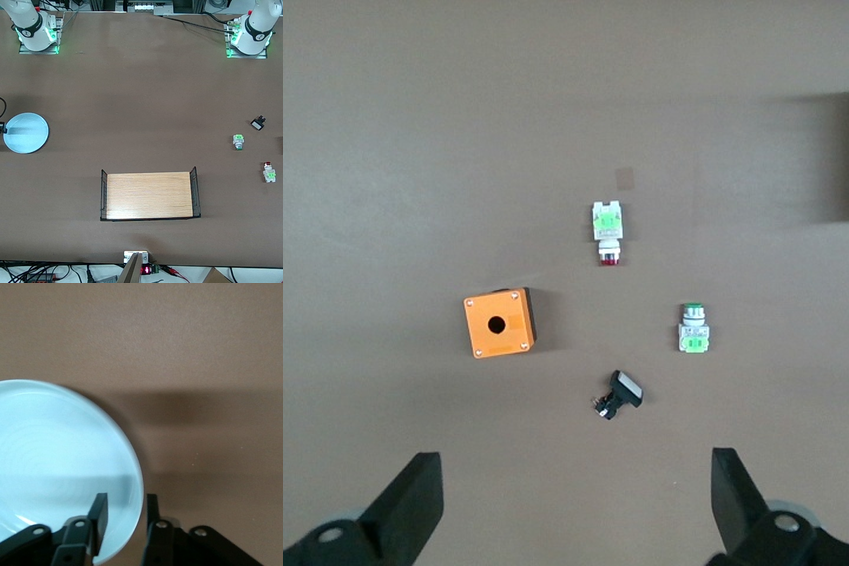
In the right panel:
Is 9 inches more than the distance from the fingertips to the orange box at (500, 323)? Return a boolean.

false

